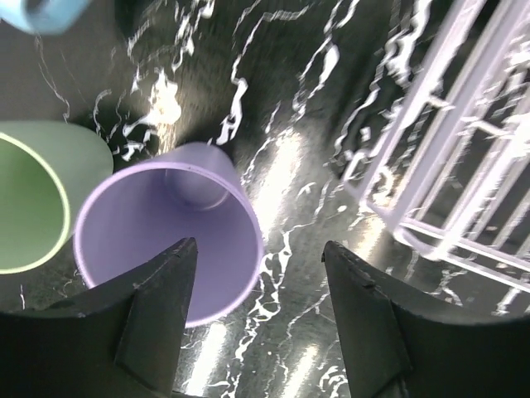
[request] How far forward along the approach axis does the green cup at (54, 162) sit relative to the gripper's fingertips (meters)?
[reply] 0.037 meters
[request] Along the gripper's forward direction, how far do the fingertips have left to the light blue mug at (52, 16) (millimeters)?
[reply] 99 millimeters
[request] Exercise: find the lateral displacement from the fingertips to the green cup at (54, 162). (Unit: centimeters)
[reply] 10.5 centimeters left
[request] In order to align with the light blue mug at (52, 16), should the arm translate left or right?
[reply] left
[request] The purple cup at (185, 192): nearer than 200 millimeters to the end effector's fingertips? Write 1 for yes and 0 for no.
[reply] 1
